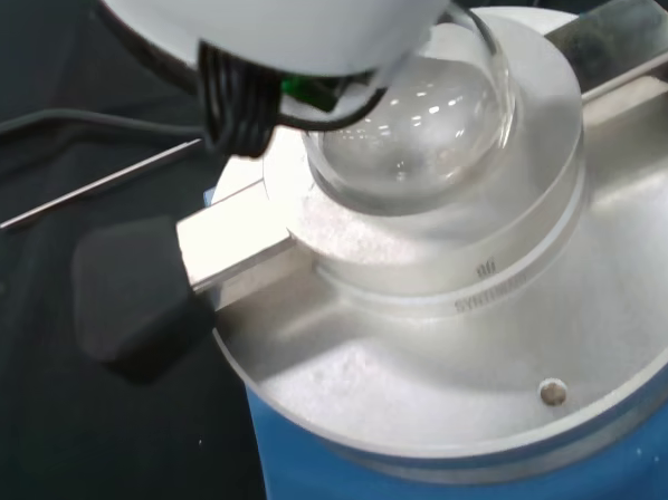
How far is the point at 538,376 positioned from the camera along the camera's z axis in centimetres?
15.0

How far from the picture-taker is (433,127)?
14.5 cm

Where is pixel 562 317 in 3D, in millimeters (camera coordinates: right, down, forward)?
(52, 15, 155)

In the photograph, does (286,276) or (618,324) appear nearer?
(618,324)

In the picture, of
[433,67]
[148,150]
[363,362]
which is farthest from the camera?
[148,150]

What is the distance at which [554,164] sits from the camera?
145mm

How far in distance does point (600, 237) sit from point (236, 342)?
0.094 m

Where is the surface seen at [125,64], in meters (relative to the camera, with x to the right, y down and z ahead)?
(-0.130, -0.116, 0.429)

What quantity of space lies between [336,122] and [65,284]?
0.264 m

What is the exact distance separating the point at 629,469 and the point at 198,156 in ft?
0.877

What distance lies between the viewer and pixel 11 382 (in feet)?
1.063

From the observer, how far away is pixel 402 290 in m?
0.157

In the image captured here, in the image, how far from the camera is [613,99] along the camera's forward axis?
0.162 metres

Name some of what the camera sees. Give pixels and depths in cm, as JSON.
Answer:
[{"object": "black knob", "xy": [134, 295], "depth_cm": 16.6}, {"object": "bulb", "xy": [413, 126], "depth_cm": 14.5}, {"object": "metal block", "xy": [441, 324], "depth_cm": 16.3}]

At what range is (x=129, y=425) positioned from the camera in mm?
291

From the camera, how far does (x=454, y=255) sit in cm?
14.6

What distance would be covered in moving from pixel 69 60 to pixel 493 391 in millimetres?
396

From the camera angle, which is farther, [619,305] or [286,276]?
[286,276]
